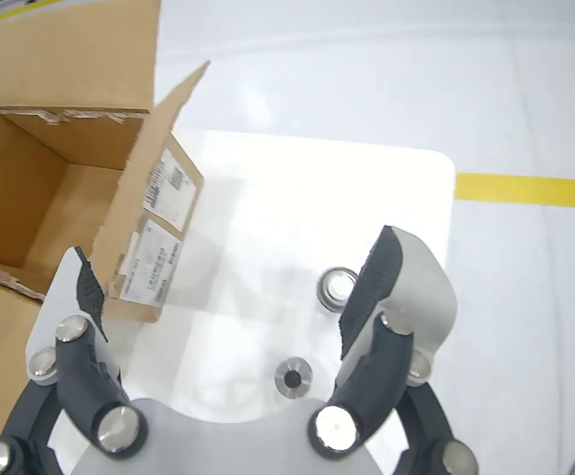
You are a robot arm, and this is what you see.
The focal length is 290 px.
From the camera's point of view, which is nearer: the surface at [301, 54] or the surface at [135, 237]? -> Between the surface at [301, 54] and the surface at [135, 237], the one that comes first in depth is the surface at [135, 237].
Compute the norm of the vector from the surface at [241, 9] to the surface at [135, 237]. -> The estimated distance from the surface at [135, 237] to the surface at [241, 9] is 169.1cm.
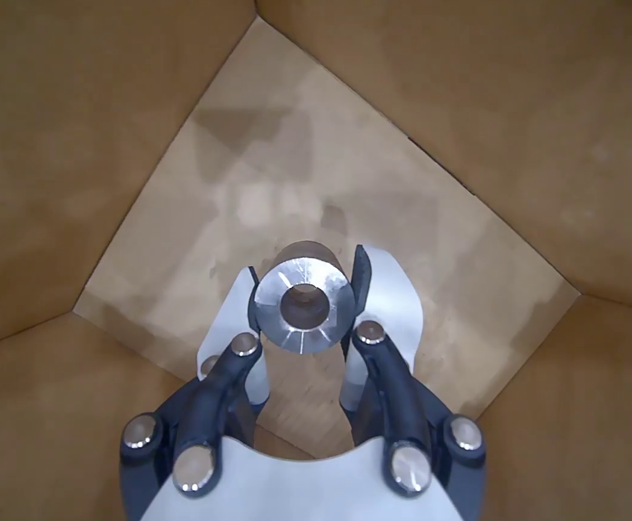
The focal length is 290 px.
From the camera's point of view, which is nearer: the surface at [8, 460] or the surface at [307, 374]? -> Between the surface at [8, 460] and the surface at [307, 374], the one that comes first in depth is the surface at [8, 460].
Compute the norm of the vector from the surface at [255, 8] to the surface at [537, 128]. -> The estimated distance from the surface at [537, 128] to the surface at [255, 8] is 15.7cm.
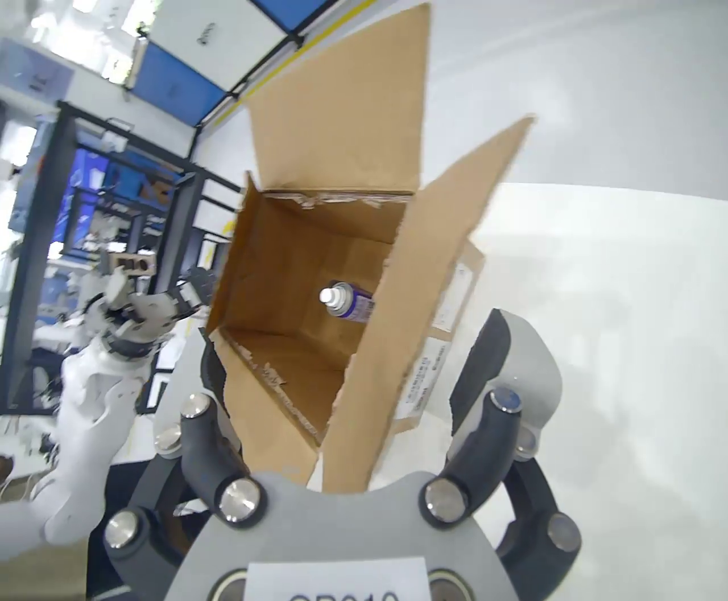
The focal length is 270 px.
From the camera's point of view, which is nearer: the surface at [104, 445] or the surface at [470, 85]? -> Between the surface at [104, 445] and the surface at [470, 85], the one that comes first in depth is the surface at [104, 445].
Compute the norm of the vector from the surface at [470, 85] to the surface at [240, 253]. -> The estimated distance from the surface at [240, 253] to the surface at [470, 85] is 126.4cm.
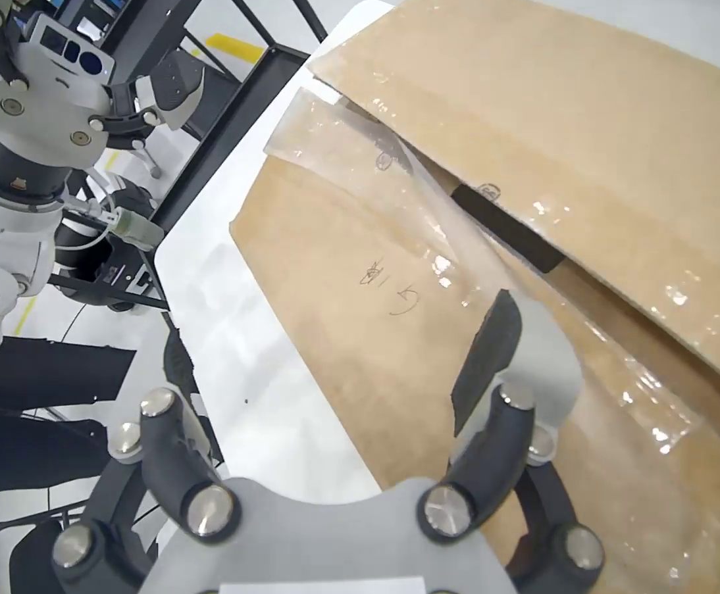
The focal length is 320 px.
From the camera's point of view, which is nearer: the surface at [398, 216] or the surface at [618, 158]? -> Between the surface at [398, 216] and the surface at [618, 158], the one that comes first in depth is the surface at [618, 158].
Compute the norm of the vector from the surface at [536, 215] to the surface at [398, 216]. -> The estimated distance from the surface at [398, 216] to the surface at [536, 215] is 7.2cm.
